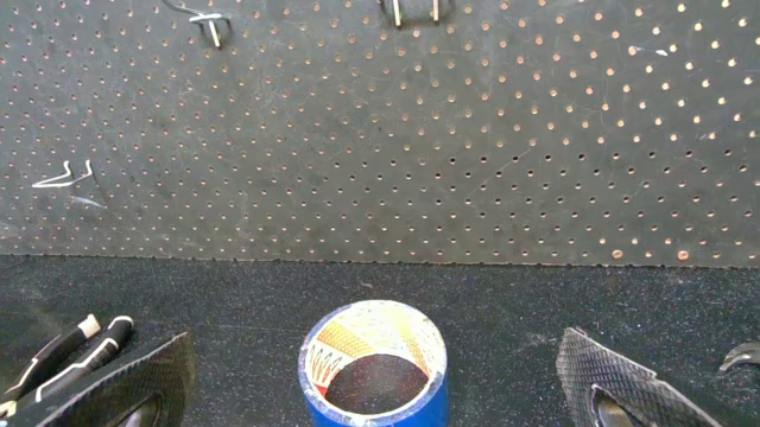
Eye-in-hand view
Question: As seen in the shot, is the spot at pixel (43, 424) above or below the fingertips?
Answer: below

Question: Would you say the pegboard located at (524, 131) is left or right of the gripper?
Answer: right

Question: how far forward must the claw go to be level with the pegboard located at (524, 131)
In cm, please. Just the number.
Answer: 23.1

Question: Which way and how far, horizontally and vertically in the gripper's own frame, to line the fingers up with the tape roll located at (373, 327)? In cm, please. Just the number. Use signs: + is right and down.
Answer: [-0.6, 12.3]

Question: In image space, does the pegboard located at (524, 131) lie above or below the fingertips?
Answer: above

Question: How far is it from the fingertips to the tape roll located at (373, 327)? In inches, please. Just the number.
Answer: 7.0

